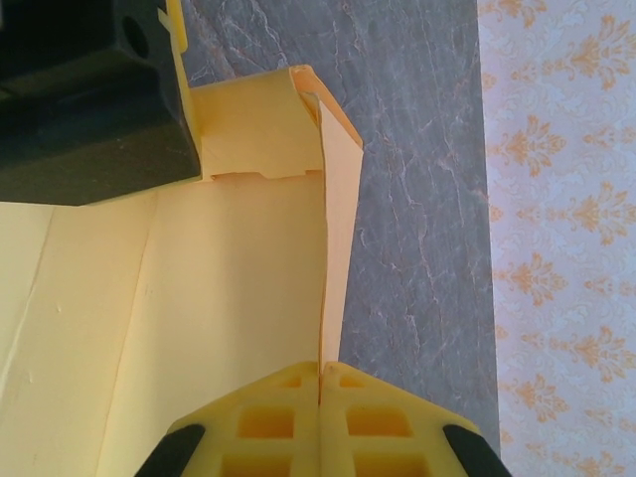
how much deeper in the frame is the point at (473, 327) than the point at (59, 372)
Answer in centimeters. 25.5 cm
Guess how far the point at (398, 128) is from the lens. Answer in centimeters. 29.9 cm
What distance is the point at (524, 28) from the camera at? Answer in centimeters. 37.1 cm
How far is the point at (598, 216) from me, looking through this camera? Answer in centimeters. 36.4 cm
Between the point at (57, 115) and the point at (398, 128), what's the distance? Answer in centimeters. 26.3 cm
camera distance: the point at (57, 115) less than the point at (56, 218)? yes
